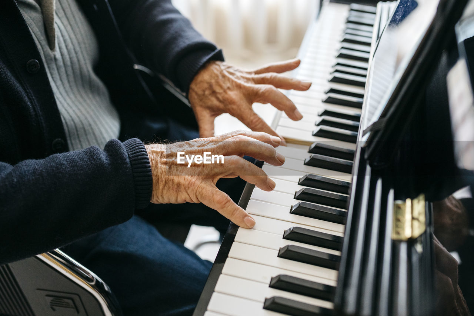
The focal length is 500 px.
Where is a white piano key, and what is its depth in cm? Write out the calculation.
Position in the image: (260, 291)
Edges: (217, 282), (333, 304)
Size in pixels = √((333 - 217)² + (304 - 282)²) = 118 px
Physical size ≈ 14.3 cm
Distance from the camera = focal length × physical size / size in pixels = 500 × 14.3 / 118 = 60.6 cm
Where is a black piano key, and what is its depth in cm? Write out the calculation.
Position in the image: (303, 287)
Edges: (270, 280), (333, 293)
Size in pixels = √((333 - 270)² + (293 - 280)²) = 64 px
Physical size ≈ 7.8 cm
Distance from the camera = focal length × physical size / size in pixels = 500 × 7.8 / 64 = 60.9 cm
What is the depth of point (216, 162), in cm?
68.3
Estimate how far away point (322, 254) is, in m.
0.640
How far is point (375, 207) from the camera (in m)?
0.602
